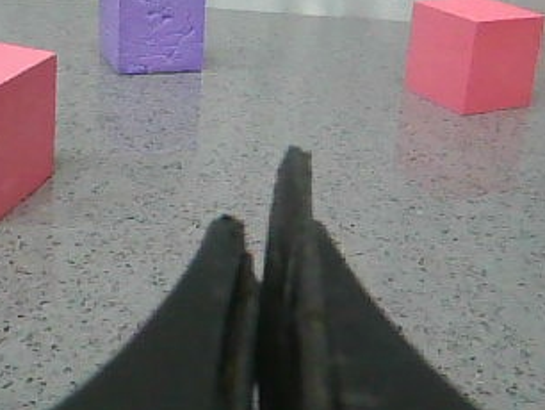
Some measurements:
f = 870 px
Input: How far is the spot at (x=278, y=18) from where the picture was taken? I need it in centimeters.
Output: Its depth is about 75.7 centimeters.
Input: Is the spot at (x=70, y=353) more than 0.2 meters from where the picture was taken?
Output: Yes
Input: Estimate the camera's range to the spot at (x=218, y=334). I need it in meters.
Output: About 0.089 meters.
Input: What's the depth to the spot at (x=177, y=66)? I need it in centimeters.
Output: It's 58.3 centimeters away.
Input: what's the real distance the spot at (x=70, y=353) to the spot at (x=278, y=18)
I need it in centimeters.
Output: That's roughly 51.3 centimeters.
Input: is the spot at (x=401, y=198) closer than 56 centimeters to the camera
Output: Yes
